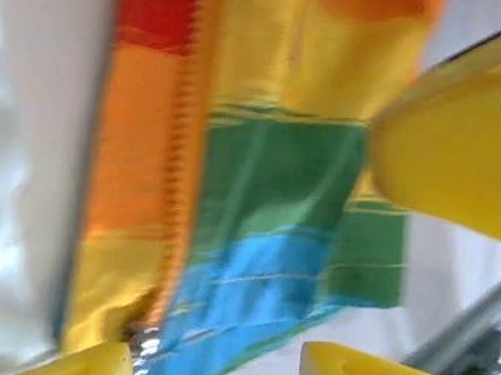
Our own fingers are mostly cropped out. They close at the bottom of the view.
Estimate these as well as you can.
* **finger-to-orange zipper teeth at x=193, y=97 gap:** 4.3 in.
